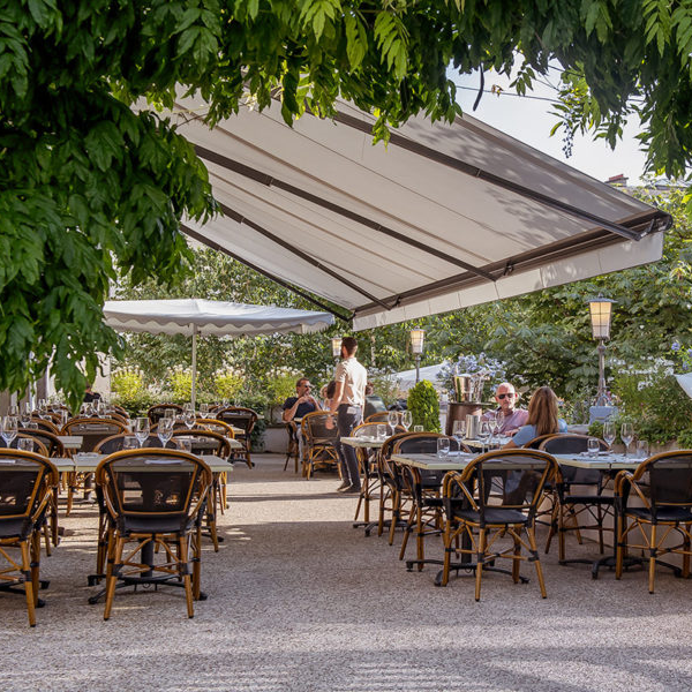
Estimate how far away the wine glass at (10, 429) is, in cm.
602.0
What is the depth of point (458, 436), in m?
7.582
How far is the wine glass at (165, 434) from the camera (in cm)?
654.3
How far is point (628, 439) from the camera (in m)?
6.391
